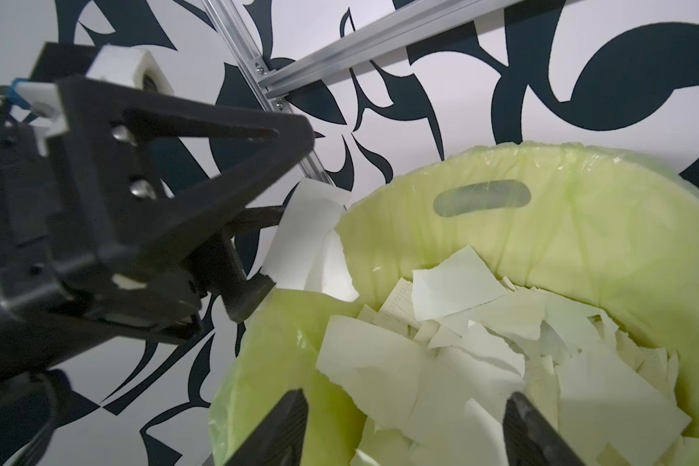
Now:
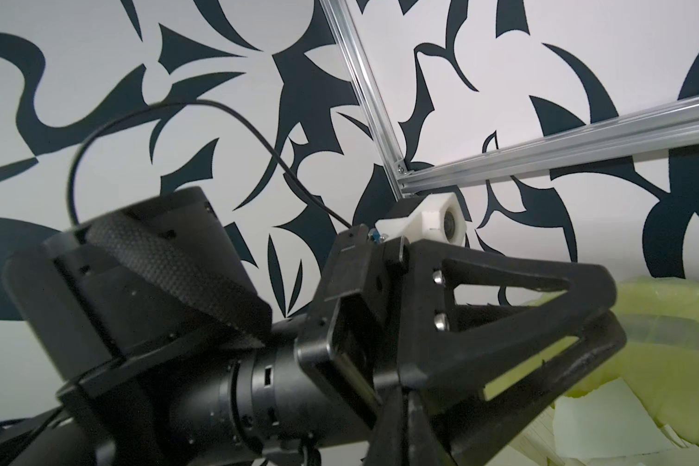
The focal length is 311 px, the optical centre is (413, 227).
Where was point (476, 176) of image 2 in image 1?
[337, 66]
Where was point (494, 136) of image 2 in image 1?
[349, 15]
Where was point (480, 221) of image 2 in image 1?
[354, 123]
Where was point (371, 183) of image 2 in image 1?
[226, 88]
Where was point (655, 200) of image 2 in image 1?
[498, 76]
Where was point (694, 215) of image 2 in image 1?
[527, 87]
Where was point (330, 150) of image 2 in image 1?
[153, 44]
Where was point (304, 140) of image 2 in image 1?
[107, 28]
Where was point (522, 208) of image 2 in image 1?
[389, 102]
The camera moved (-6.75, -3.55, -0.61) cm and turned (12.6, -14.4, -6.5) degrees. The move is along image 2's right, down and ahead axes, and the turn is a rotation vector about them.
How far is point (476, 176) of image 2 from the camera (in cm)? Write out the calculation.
Same point in image 1: (337, 66)
Lens distortion: small, but non-square pixels can throw off triangulation
Estimated depth ≈ 48.1 cm
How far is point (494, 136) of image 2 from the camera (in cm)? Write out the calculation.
Same point in image 1: (349, 15)
Lens distortion: small, but non-square pixels can throw off triangulation
Estimated depth ≈ 44.7 cm
